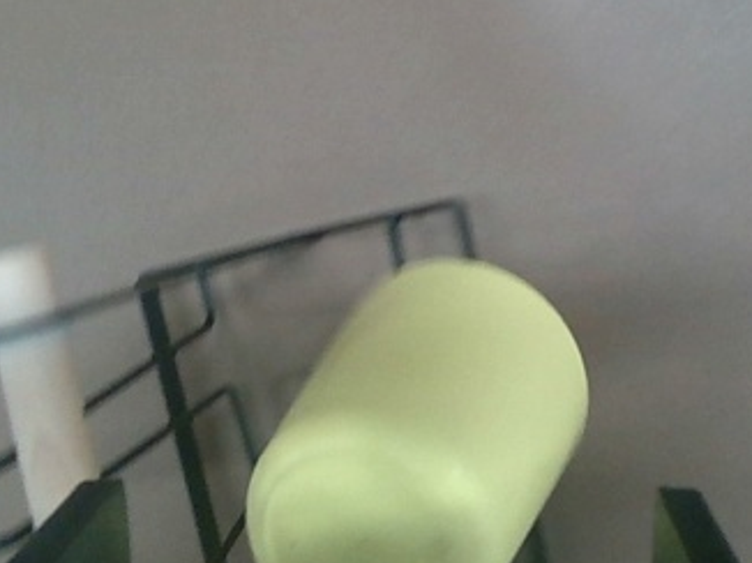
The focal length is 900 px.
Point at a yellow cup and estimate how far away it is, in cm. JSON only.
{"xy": [423, 444], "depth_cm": 17.0}
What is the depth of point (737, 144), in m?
0.319
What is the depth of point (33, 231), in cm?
36.6
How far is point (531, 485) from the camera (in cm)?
18.4
